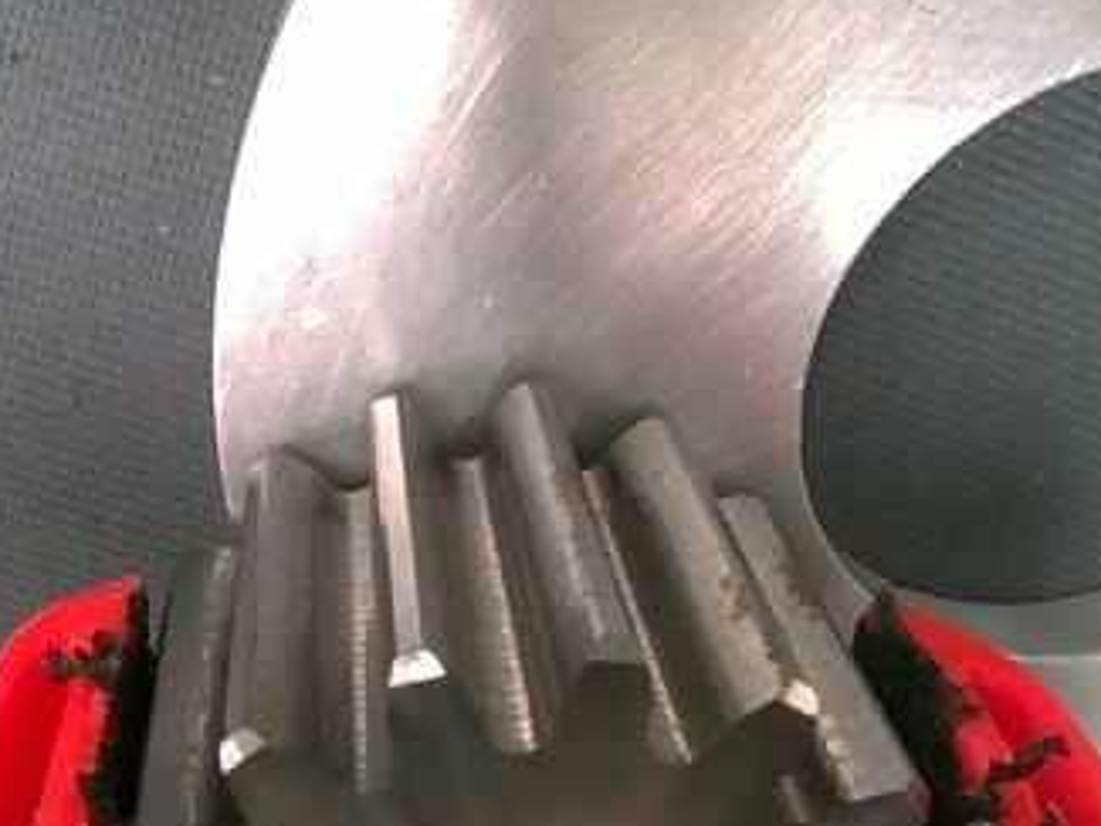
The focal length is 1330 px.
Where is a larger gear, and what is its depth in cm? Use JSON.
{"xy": [536, 800], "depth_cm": 7.2}
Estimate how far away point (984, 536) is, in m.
0.112
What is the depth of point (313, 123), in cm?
8.8
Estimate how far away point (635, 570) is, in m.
0.081
